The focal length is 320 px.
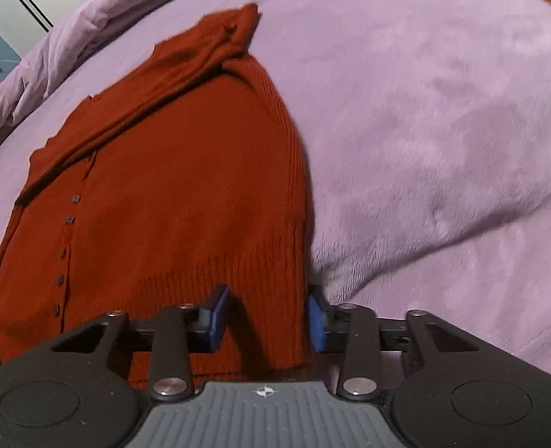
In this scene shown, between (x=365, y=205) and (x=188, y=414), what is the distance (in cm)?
12.3

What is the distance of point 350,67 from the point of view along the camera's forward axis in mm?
212

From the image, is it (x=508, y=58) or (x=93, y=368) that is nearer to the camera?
(x=93, y=368)

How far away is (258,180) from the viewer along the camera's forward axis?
19.2 centimetres

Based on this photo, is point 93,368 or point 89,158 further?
point 89,158

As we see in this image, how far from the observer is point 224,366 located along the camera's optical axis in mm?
154

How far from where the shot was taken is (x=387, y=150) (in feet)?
0.516

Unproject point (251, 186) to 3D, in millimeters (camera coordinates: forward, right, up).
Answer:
(193, -14, 22)

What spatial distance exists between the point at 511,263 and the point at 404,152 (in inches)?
3.12

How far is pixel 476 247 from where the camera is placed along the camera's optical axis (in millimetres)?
136

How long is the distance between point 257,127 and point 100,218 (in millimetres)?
156

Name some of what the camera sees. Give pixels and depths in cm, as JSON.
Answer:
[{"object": "bunched purple duvet", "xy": [89, 23], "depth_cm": 71.9}, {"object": "cardigan", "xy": [175, 192], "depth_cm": 22.3}]

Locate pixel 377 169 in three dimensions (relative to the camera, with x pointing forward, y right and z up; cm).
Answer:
(15.4, 5.1, 2.7)

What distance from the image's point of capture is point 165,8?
2.222ft

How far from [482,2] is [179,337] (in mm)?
352

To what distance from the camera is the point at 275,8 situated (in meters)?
0.353

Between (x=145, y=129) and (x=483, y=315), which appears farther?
(x=145, y=129)

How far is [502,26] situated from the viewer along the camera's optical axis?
0.565 ft
